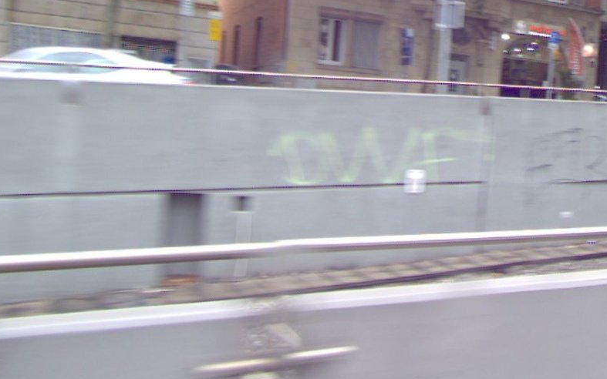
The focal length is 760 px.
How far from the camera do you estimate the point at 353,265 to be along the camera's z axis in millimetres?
11910

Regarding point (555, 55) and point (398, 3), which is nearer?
point (398, 3)

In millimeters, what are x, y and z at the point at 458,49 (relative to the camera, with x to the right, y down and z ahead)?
(6798, -5870, 32428)

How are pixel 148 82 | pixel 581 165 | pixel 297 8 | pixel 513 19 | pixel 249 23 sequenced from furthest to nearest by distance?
pixel 249 23 → pixel 513 19 → pixel 297 8 → pixel 581 165 → pixel 148 82

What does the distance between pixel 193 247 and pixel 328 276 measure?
2.01 m

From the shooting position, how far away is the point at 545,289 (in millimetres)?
10983

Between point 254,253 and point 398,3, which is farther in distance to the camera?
point 398,3

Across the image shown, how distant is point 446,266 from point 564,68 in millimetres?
19089

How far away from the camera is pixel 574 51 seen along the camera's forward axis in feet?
96.5

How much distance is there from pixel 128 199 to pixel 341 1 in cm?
2118

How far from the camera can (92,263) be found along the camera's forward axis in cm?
1075

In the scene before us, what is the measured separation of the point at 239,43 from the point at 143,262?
90.9ft

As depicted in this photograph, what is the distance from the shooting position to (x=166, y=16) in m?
28.5

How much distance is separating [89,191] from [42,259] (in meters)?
1.02

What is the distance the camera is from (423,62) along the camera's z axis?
1035 inches

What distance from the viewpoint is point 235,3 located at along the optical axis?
127 ft

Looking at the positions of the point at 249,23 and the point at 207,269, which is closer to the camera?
the point at 207,269

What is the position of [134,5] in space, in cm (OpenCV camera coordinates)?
(-599, -638, 2811)

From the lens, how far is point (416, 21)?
31382 millimetres

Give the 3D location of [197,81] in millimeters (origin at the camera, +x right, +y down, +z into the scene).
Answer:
(-1793, -1803, 13388)

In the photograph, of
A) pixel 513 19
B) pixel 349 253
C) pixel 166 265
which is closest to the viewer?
pixel 166 265

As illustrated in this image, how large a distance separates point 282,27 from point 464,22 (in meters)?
8.07

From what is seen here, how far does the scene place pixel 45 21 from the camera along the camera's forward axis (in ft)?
89.6
